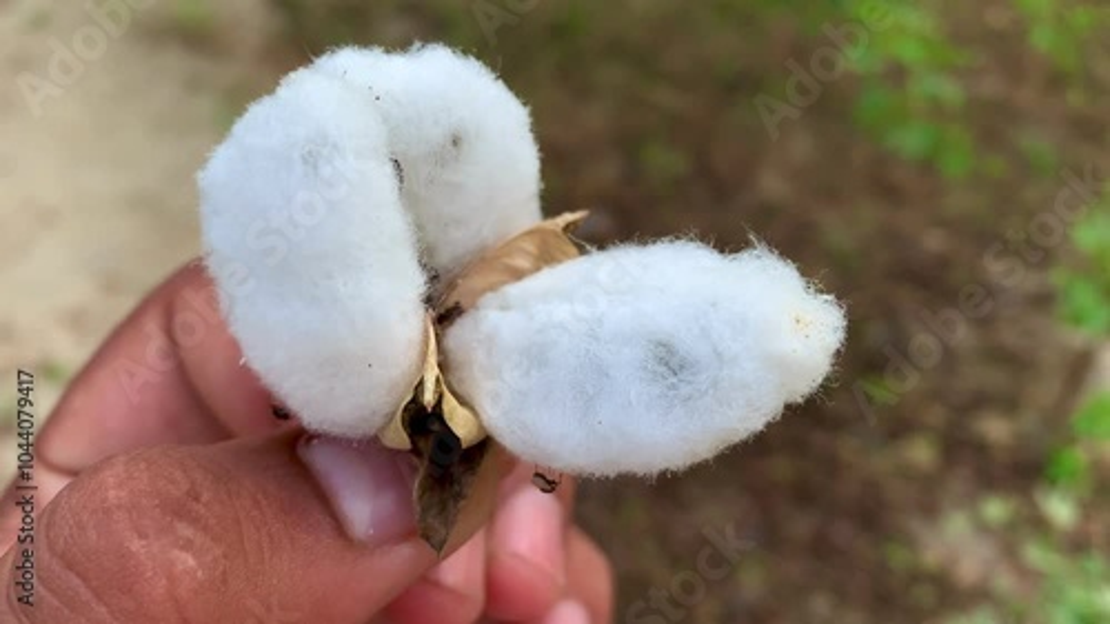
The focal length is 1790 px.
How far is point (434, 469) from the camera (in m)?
0.192
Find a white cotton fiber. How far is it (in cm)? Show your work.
Location: (640, 354)
Edges: (453, 385), (844, 323)
Apparent size = sqrt((844 - 453)^2 + (385 - 323)^2) = 396 px
Real size: about 3.9 cm
Depth = focal length * real size / apparent size = 1790 * 3.9 / 396 = 17.6 cm
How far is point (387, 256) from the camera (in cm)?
17.5
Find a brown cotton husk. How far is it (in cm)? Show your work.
Location: (453, 420)
Edges: (422, 536), (520, 234)
Apparent size = sqrt((520 - 422)^2 + (536 - 234)^2) = 318 px
Real size: about 3.4 cm
Depth = focal length * real size / apparent size = 1790 * 3.4 / 318 = 19.1 cm
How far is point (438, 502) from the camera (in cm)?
19.5
